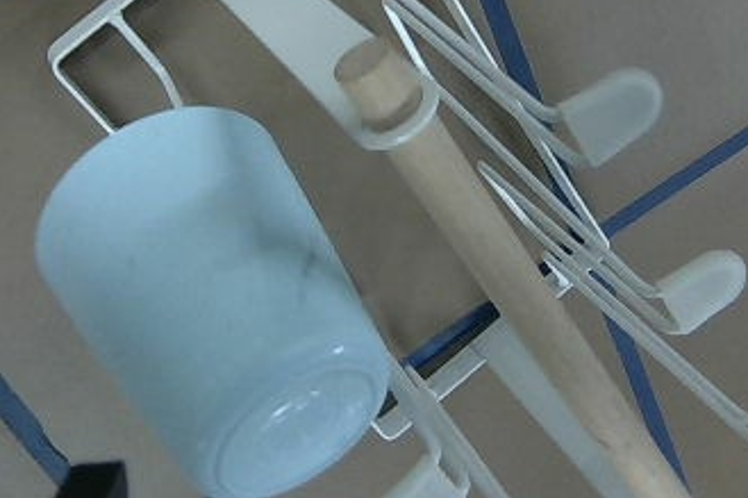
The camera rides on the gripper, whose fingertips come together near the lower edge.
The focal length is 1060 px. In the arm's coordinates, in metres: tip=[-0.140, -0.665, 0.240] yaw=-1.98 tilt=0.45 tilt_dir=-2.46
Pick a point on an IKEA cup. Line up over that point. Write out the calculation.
IKEA cup: pixel (187, 258)
Spot straight below the gripper: (269, 256)
Gap right in the image ≈ -0.018 m
Gap up in the image ≈ 0.001 m
Image right, in the arm's axes = (cos(yaw), sin(yaw)) = (cos(-1.98), sin(-1.98)) = (-0.398, -0.917)
Image up, in the arm's axes = (-sin(yaw), cos(yaw)) = (0.917, -0.398)
Move = gap right × image right + gap up × image up = -0.018 × (-0.398, -0.917) + 0.001 × (0.917, -0.398) = (0.008, 0.016) m
Target = tip + move = (-0.140, -0.665) + (0.008, 0.016) = (-0.132, -0.649) m
Length of the move = √(0.008² + 0.016²) = 0.018 m
Lined up already (within 0.02 m)? 0.018 < 0.02, so yes
